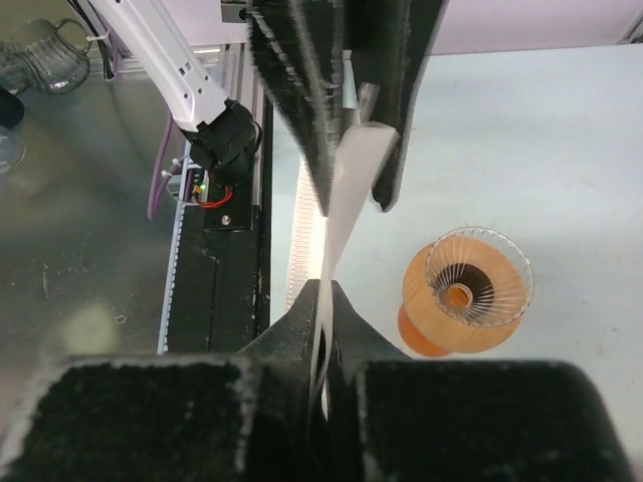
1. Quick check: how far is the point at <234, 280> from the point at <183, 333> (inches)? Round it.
4 inches
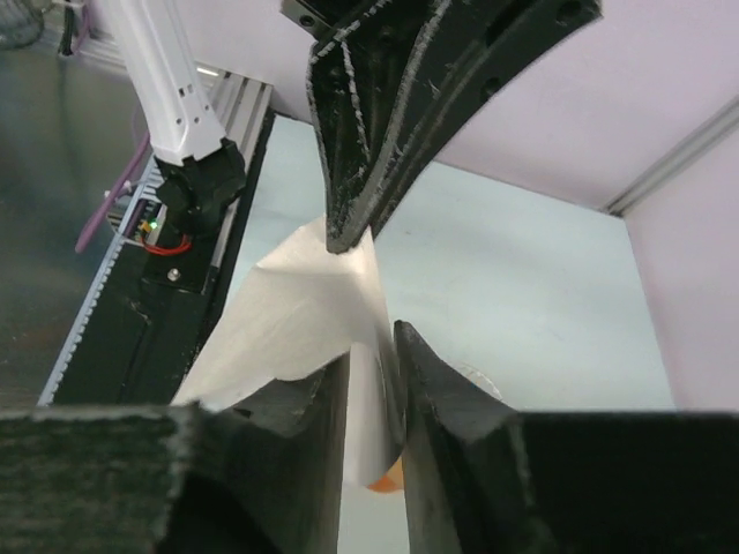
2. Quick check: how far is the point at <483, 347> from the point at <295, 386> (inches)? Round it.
23 inches
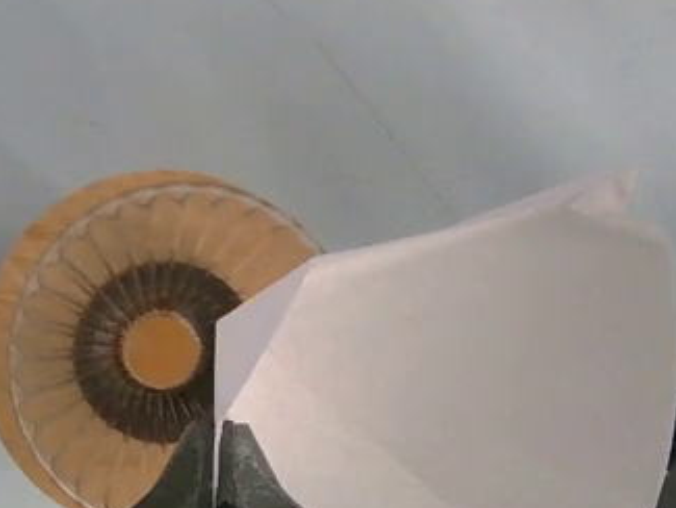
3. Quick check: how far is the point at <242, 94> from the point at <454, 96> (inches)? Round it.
5 inches
